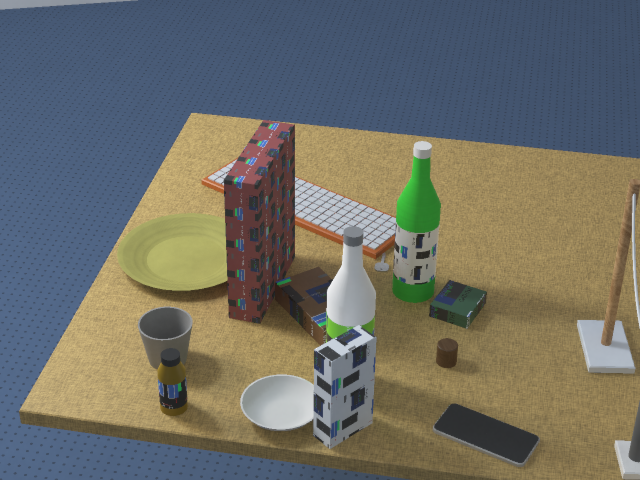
the bottle at pixel (172, 383) depth ... 1.93 metres.
point (153, 189) depth ... 2.52 metres.
the cylinder at pixel (447, 353) depth ... 2.05 metres.
the box at pixel (260, 220) depth ... 2.05 metres.
point (30, 36) depth ... 4.91 metres.
point (593, 354) depth ... 2.08 metres.
depth gap point (183, 104) vs point (348, 179) ... 1.89 metres.
